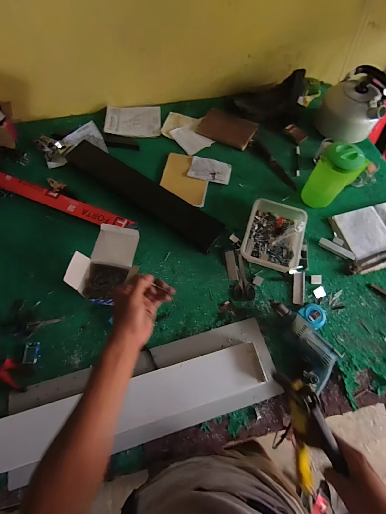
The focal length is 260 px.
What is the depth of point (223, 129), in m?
0.999
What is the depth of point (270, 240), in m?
0.773
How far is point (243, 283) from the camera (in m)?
0.774
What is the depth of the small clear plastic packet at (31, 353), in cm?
67.0
